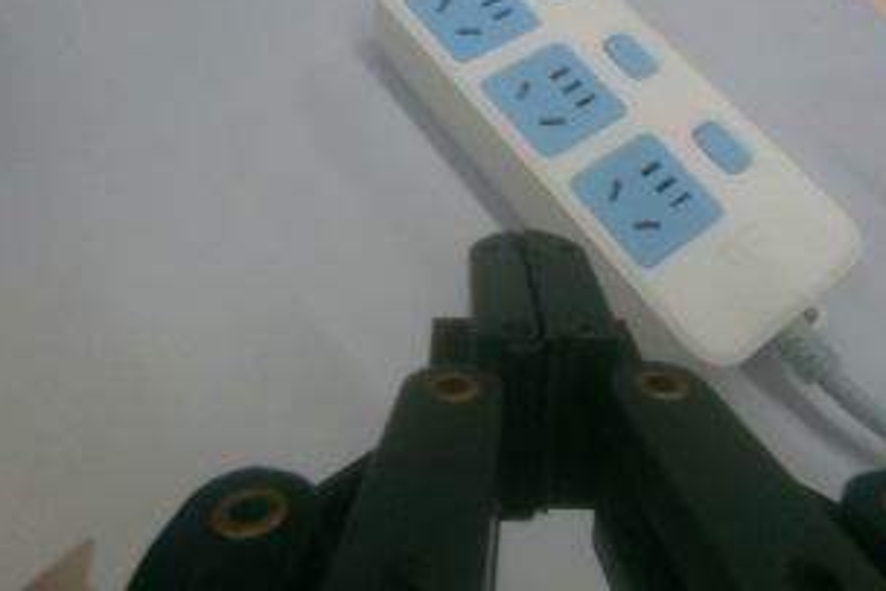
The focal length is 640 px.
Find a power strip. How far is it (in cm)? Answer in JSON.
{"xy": [630, 164], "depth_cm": 18.7}
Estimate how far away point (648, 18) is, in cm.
25.7
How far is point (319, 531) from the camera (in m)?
0.057
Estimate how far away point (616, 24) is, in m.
0.213
